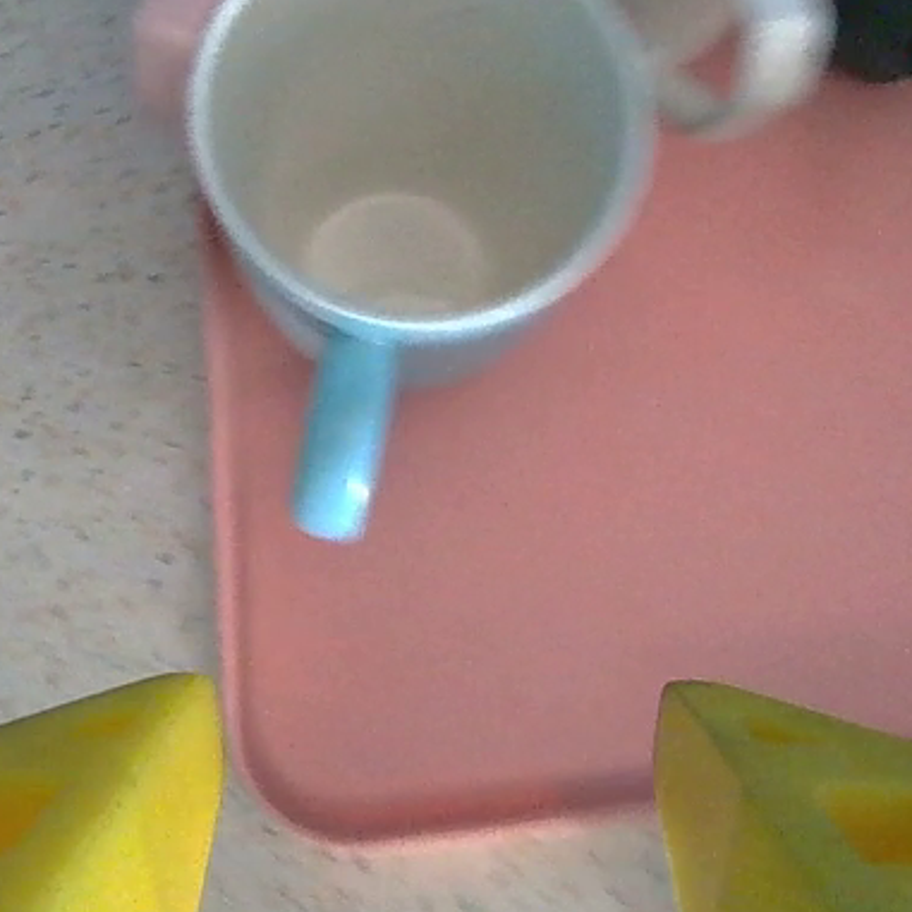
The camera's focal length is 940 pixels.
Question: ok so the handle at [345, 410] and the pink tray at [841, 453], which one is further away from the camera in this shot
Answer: the pink tray

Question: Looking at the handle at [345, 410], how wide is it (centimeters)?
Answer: 1.4 cm

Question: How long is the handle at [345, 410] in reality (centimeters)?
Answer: 3.6 cm

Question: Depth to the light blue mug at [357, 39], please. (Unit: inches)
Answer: 7.5 in

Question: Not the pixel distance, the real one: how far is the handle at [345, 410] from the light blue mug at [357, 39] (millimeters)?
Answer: 80 mm

